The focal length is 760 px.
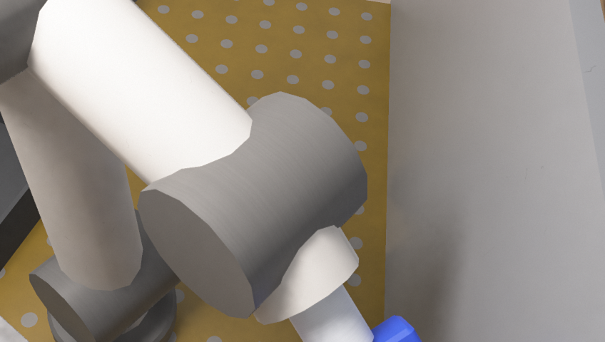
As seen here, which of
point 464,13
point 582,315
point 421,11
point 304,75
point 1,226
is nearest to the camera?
point 582,315

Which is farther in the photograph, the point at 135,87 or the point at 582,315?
the point at 135,87

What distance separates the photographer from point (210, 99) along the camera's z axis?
479 millimetres

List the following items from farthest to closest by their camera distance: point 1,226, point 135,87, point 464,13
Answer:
point 1,226 → point 464,13 → point 135,87

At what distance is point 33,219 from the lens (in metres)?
0.899

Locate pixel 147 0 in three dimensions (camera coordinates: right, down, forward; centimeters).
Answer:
(-23.5, -25.8, 115.2)

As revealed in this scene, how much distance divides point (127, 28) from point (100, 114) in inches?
2.20

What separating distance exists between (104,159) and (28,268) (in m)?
0.338

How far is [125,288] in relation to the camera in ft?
2.428

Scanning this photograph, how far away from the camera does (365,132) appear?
1.057 m

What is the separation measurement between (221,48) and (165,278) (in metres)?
0.447

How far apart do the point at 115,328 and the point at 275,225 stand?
35.2 cm

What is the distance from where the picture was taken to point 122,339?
0.807m

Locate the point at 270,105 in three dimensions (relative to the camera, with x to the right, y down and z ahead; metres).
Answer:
(-0.021, -0.043, 0.505)

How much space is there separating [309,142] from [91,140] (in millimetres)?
190

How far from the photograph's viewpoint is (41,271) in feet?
2.409

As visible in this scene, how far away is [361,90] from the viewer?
1100 millimetres

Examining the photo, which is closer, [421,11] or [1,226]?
[1,226]

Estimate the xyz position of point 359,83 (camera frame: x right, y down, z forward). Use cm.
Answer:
(8.2, -12.7, 110.7)

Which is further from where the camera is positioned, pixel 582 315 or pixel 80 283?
pixel 80 283

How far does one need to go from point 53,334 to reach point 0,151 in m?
0.277

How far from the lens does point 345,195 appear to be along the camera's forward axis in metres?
0.495

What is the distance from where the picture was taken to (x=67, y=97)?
0.477m
